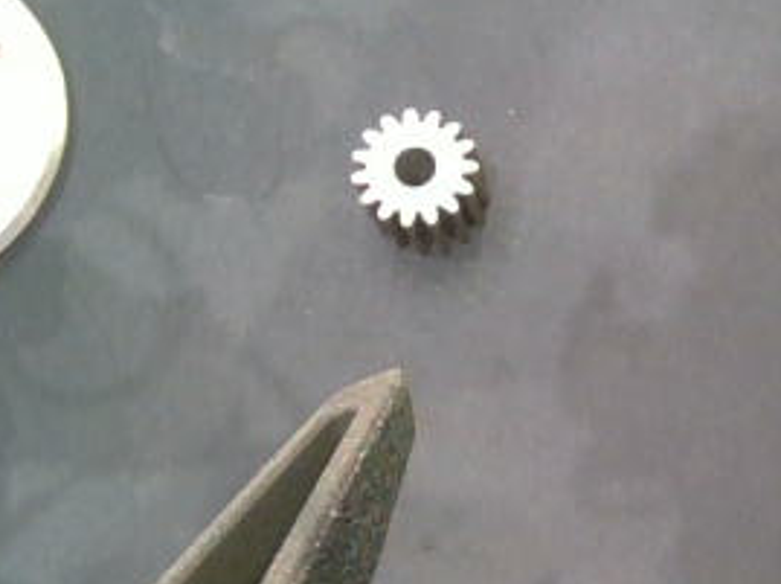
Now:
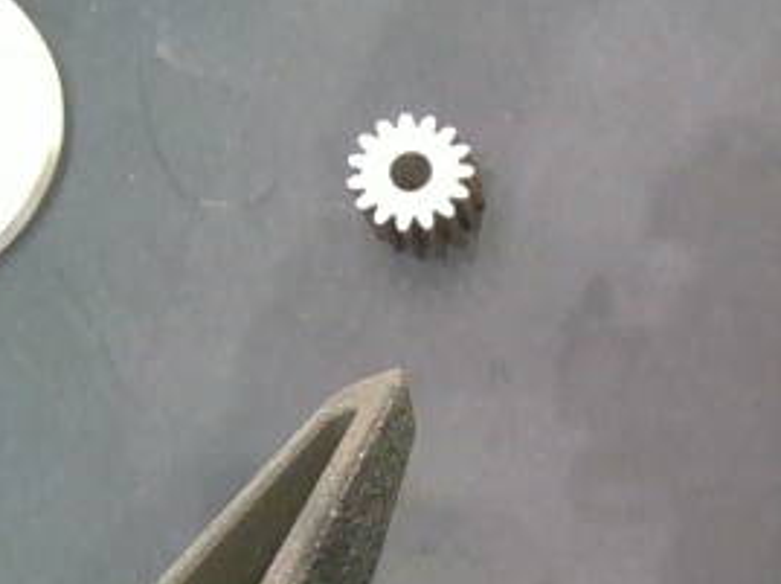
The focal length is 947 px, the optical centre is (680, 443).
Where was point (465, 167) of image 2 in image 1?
[470, 162]
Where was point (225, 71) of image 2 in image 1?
[228, 65]
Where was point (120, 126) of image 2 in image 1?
[123, 121]
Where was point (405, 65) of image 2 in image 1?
[409, 60]
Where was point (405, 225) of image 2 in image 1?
[408, 220]
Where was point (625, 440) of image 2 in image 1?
[629, 437]
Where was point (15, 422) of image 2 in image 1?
[19, 418]
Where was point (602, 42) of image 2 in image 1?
[607, 37]
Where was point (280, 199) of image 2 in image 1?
[283, 194]
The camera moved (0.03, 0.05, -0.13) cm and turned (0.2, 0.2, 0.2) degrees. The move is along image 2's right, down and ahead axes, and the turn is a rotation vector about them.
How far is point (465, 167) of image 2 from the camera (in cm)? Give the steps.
In image 1: (470, 162)
Lens distortion: small
With the camera's turn undone = (470, 162) rotated by (-0.2, -0.2, -0.2) degrees = (466, 166)
Parallax in x = 466 - 465 = 1 px, too small to triangulate
Depth ≈ 32.1 cm
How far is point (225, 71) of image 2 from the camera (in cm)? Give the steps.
In image 1: (228, 65)
Lens distortion: small
With the camera's turn undone = (228, 65) rotated by (-0.2, -0.2, -0.2) degrees = (223, 70)
Parallax in x = 223 - 225 = -2 px, too small to triangulate
Depth ≈ 35.0 cm
